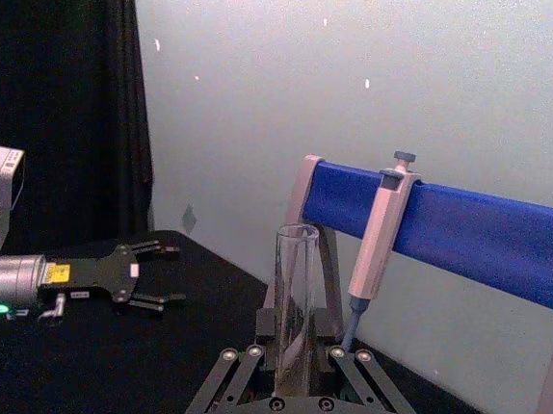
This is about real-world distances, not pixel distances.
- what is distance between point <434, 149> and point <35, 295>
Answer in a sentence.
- The vector from point <434, 149> to point <35, 295> has a length of 456 millimetres.
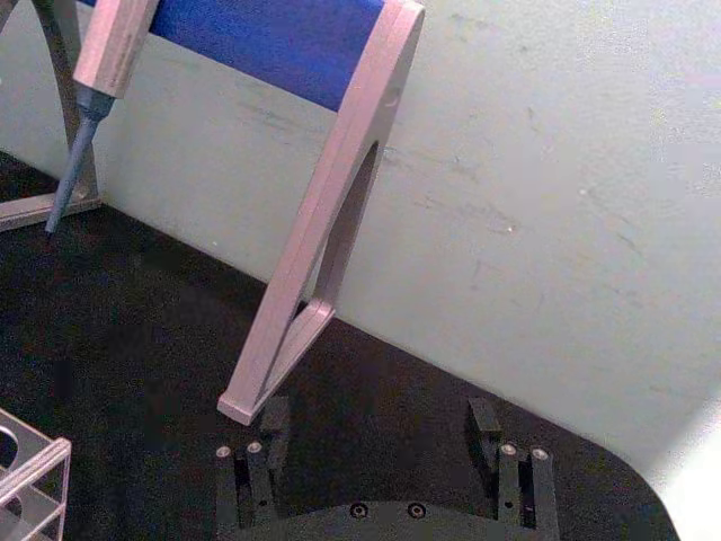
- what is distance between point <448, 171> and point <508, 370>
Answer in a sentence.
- The vector from point <448, 171> to point <508, 370> has a length of 196 millimetres.
